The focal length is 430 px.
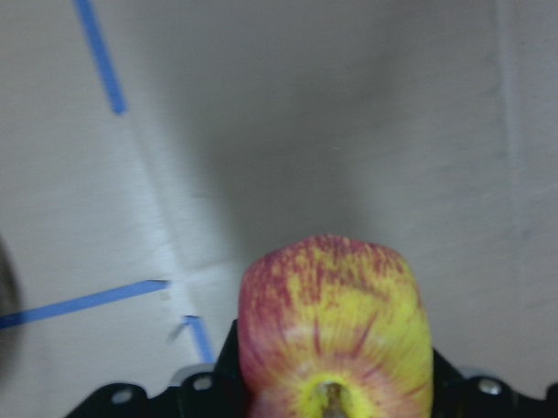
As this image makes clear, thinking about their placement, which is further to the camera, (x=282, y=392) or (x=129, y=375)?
(x=129, y=375)

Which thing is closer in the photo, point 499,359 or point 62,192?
point 62,192

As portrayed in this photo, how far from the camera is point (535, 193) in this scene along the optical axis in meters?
0.303

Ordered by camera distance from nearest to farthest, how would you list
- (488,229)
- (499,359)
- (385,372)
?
(385,372) < (488,229) < (499,359)

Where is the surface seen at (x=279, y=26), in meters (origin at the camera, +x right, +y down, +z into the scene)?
(0.000, -0.114, 0.266)

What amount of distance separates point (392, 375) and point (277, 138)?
0.203 meters

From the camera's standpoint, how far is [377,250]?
5.13 inches

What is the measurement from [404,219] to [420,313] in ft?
0.646

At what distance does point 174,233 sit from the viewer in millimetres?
312

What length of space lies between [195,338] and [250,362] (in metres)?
0.241

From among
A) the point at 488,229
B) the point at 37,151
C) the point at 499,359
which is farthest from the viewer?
the point at 499,359

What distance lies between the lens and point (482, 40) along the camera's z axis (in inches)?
10.58

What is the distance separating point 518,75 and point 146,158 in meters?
0.254

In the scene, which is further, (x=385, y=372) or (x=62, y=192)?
(x=62, y=192)

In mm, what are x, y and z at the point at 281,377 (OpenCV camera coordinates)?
(1, 44, 113)

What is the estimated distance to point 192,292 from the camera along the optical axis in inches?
12.91

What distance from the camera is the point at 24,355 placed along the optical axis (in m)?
0.340

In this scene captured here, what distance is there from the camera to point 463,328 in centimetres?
34.1

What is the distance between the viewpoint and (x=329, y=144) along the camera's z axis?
0.955ft

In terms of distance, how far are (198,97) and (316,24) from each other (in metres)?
0.089

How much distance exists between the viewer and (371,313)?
0.113m

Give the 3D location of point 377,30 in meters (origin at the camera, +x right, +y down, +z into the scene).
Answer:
(0.062, -0.113, 0.267)
